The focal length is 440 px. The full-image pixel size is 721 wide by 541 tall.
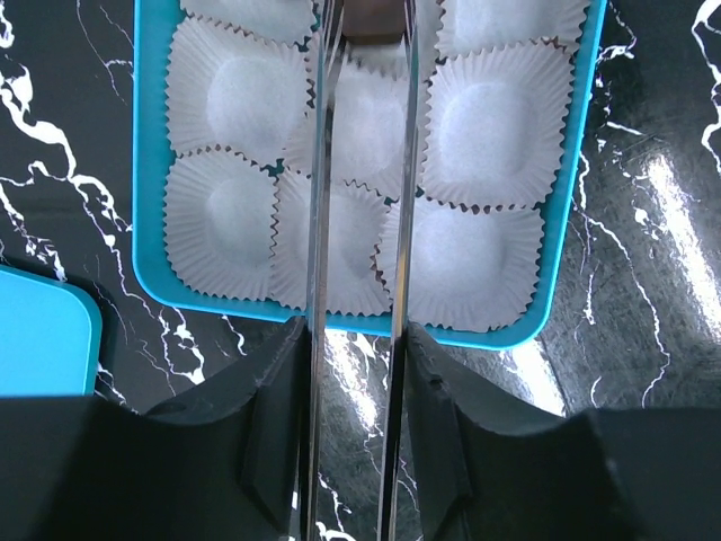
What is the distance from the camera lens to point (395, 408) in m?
0.130

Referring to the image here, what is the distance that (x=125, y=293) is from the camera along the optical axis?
26.3cm

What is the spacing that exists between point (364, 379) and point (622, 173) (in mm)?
175

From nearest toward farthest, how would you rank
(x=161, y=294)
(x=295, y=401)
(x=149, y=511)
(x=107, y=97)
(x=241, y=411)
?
(x=149, y=511)
(x=241, y=411)
(x=295, y=401)
(x=161, y=294)
(x=107, y=97)

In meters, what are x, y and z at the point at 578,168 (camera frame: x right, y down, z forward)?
(0.110, -0.054, 0.221)

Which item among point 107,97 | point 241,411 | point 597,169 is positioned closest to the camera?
point 241,411

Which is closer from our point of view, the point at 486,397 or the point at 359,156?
the point at 486,397

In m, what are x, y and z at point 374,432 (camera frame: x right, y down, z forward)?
(0.007, 0.093, 0.259)

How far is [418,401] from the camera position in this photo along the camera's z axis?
10.8 cm

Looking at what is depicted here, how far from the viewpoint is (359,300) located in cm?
21.5

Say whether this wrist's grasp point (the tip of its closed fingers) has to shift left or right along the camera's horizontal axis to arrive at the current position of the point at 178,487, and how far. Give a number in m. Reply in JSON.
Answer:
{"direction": "left", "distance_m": 0.019}

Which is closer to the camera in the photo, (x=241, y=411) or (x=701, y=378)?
(x=241, y=411)

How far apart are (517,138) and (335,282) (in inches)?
4.44

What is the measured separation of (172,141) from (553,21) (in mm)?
184

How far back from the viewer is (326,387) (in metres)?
0.258

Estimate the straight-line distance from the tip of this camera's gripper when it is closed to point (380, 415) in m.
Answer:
0.125

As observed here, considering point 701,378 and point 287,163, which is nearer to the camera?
point 287,163

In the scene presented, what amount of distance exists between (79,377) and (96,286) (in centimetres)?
5.8

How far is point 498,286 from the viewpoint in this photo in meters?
0.227

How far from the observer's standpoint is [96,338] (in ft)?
0.857

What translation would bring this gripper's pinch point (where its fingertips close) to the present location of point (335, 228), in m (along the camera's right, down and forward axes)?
(-0.011, -0.041, 0.061)

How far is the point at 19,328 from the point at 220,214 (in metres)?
0.165

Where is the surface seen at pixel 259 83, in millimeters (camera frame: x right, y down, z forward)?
(-48, -89, 204)

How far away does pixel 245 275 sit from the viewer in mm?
229

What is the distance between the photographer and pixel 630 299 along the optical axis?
0.751ft

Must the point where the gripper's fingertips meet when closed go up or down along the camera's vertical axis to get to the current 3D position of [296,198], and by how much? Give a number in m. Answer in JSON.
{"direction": "up", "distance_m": 0.055}
